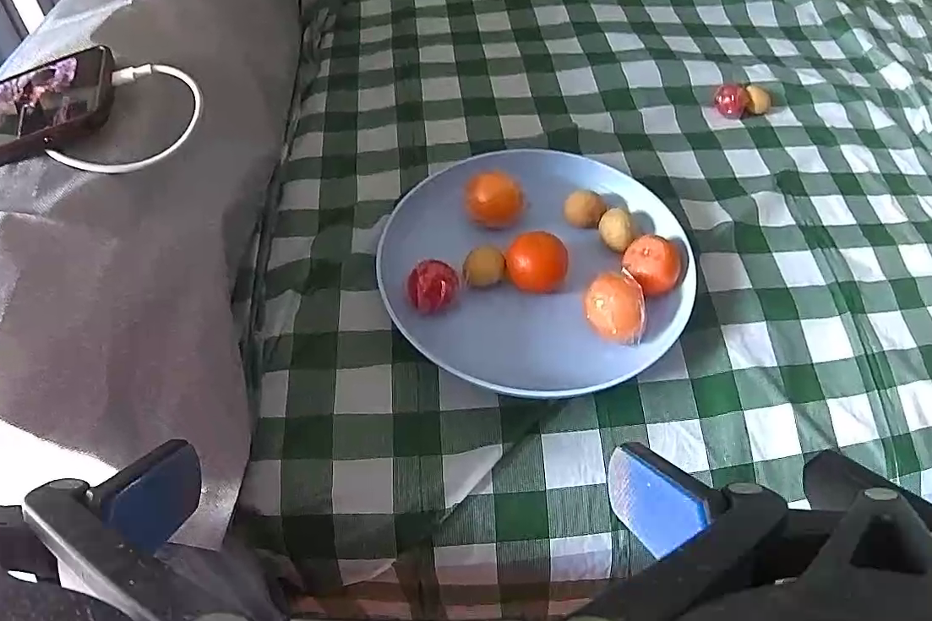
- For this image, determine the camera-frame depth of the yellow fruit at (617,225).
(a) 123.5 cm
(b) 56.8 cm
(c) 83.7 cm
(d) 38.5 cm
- d
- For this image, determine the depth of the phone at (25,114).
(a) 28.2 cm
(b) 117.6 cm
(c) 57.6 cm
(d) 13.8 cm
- a
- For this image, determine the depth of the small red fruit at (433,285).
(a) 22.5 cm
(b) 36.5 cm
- b
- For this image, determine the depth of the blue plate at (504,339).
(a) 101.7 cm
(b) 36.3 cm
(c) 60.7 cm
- b
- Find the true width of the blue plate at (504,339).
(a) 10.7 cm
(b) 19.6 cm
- b
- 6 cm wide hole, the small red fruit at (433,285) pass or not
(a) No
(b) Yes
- b
